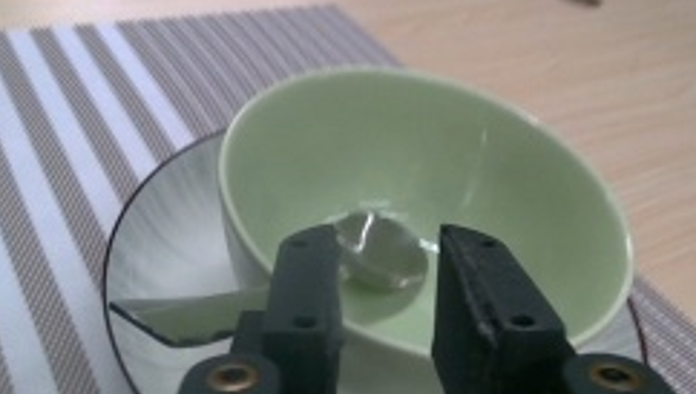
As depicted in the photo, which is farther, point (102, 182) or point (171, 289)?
point (102, 182)

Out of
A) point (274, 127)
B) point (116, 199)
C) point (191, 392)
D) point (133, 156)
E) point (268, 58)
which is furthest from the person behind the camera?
point (268, 58)

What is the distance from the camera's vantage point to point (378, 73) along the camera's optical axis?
225 mm

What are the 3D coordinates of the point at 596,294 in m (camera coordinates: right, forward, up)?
(0.069, 0.173, -0.027)

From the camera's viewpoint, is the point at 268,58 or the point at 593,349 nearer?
the point at 593,349

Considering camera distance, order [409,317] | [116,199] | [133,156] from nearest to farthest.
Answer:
[409,317] → [116,199] → [133,156]

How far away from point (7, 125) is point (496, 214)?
212mm

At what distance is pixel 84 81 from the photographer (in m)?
0.309

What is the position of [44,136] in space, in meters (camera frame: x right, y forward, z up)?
(-0.134, 0.272, 0.027)

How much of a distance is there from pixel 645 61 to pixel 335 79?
35.7 cm

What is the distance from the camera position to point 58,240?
23.1 cm

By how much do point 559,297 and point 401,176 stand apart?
7.6 centimetres

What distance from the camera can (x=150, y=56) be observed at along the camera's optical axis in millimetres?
340

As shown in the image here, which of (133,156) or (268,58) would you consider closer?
(133,156)

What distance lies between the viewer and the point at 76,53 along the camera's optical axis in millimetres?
325

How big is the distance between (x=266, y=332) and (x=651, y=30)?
55.3cm

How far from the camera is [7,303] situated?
206 mm

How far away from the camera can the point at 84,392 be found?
0.619ft

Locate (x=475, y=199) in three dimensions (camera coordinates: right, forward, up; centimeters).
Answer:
(4.7, 23.4, -0.1)

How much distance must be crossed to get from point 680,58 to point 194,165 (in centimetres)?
42.5

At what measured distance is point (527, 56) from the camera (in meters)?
0.443

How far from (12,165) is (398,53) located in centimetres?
23.9

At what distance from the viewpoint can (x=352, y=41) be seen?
40.2 centimetres
